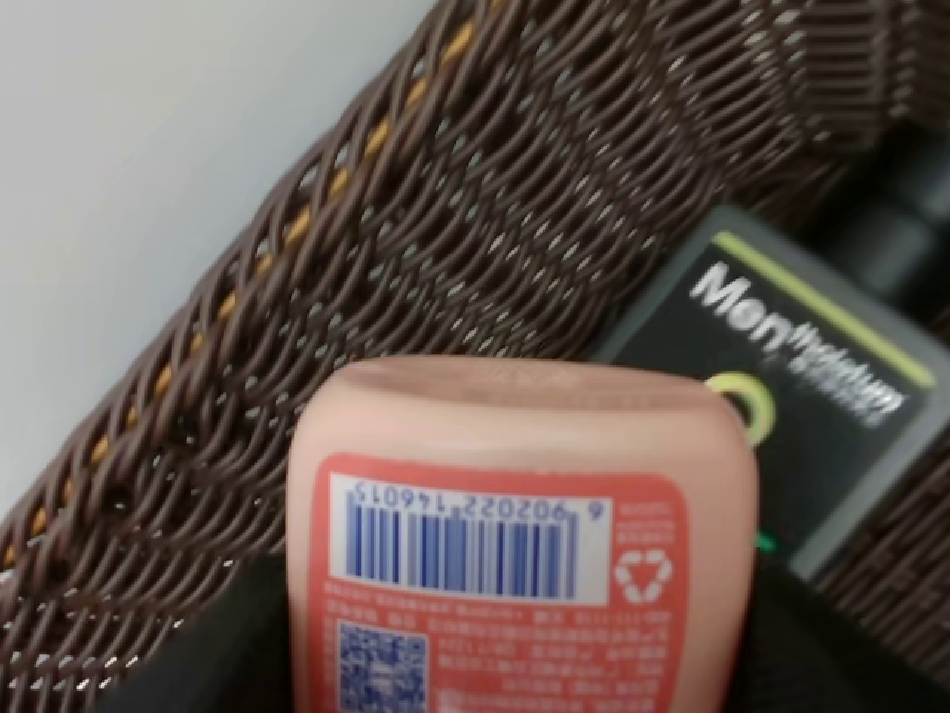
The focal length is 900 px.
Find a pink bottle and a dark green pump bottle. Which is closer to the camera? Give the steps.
Pink bottle: pixel (520, 536), depth ≈ 9.2 cm
Dark green pump bottle: pixel (802, 403), depth ≈ 17.4 cm
Comparison: 9.2 < 17.4
Closer: pink bottle
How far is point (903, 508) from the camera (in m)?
0.20
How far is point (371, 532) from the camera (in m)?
0.10
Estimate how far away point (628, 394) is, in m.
0.10
